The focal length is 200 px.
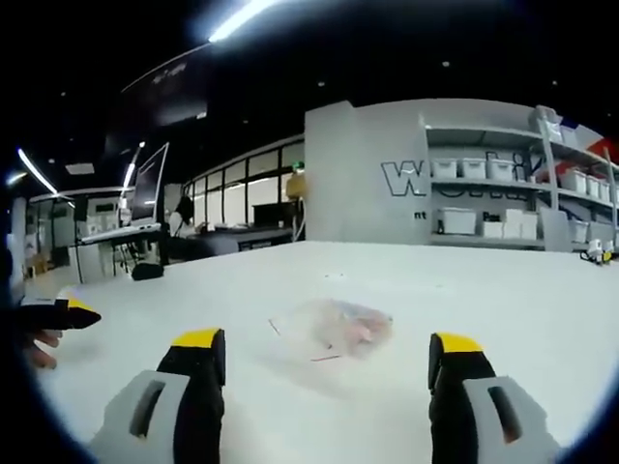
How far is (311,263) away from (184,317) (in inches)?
15.46

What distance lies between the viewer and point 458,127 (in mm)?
1471

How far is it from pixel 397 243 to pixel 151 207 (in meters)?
2.51

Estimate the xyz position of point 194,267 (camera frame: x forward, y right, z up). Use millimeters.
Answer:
(527, -375, -78)

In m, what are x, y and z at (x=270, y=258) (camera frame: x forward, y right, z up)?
(0.661, -0.166, -0.058)

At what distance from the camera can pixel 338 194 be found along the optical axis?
2680 millimetres

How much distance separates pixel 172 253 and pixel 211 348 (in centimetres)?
256.6

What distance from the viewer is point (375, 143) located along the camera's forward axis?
8.000ft

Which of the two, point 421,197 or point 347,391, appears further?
point 421,197

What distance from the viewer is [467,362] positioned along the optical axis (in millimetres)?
62

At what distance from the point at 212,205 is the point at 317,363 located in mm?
5368

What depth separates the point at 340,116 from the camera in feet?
8.21

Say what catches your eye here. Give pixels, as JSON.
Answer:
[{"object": "wide white counter", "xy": [504, 290]}, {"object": "clear resealable plastic bag", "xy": [333, 329]}]

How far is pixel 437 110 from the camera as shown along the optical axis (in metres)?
1.99

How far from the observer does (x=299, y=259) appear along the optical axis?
63.5cm

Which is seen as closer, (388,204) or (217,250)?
(217,250)

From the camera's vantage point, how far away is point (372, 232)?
8.546ft
